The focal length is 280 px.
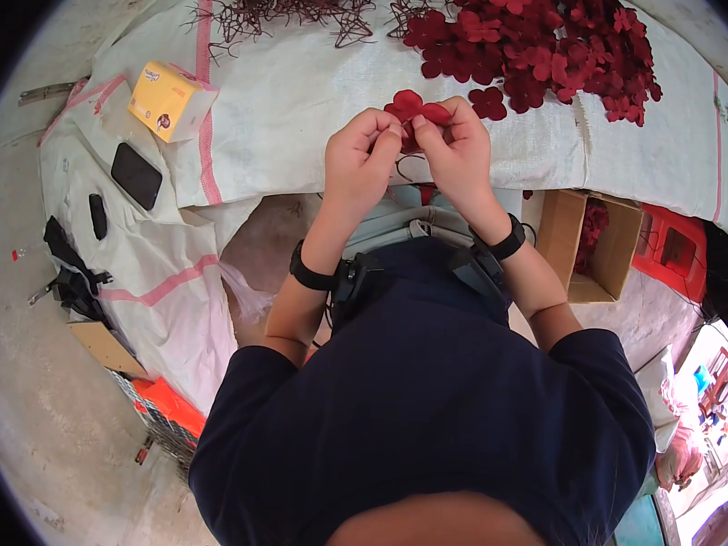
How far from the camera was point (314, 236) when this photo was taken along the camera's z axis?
0.256 m

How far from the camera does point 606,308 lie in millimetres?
1027

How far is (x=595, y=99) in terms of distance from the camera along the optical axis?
0.252 metres

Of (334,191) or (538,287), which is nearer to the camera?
(334,191)

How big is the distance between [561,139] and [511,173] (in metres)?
0.105

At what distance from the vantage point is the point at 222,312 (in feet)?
2.520

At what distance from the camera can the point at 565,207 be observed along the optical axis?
70.2 centimetres

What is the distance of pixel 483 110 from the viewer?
0.300 metres

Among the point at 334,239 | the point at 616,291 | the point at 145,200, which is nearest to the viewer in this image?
the point at 334,239

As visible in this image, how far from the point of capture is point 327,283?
27.9cm

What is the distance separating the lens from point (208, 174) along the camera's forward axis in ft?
1.216

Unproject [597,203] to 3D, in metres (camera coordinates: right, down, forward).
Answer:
(0.910, -0.290, 0.782)

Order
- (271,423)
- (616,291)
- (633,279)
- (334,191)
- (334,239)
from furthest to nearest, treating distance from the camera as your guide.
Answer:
1. (633,279)
2. (616,291)
3. (334,239)
4. (334,191)
5. (271,423)

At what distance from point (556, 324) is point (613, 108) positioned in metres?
0.365

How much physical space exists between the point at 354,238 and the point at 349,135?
222mm

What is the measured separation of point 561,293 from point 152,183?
67.3 centimetres

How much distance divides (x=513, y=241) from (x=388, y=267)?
0.152 m

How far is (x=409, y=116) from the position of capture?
202 mm

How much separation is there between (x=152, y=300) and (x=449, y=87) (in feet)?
2.418

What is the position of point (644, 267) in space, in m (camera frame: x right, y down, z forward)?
(1.300, -0.042, 0.799)

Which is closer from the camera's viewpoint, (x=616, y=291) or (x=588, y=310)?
(x=616, y=291)

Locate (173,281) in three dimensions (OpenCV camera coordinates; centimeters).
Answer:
(-48.3, 1.6, 58.6)

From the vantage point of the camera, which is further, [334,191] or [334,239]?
[334,239]
